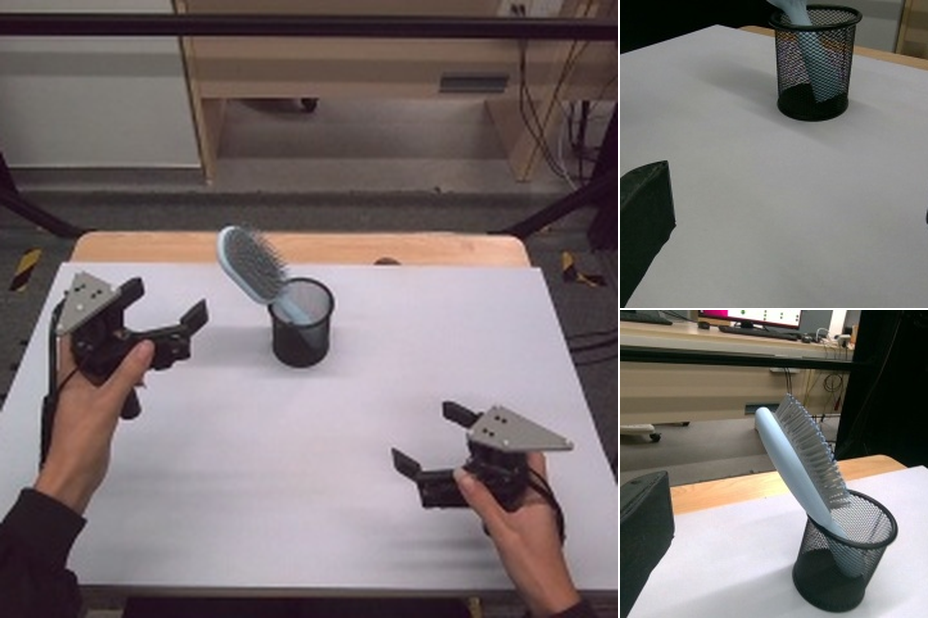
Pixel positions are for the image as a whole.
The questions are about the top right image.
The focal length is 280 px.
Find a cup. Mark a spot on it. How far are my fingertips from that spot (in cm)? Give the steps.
Where the fingertips would meet: pixel (796, 169), depth ~ 11.2 cm
Cup: pixel (815, 63), depth ~ 26.4 cm
Forward = object depth - fingertip depth = 26.4 - 11.2 = 15.2 cm
Right of the fingertips ~ 3.0 cm
Down from the fingertips ~ -9.2 cm
Total distance = sqrt(forward**2 + right**2 + down**2) = sqrt(15.2**2 + 3.0**2 + (-9.2)**2) = 18.0 cm
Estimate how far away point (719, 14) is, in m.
0.987
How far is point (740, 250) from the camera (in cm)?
18.5
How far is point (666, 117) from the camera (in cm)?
33.0
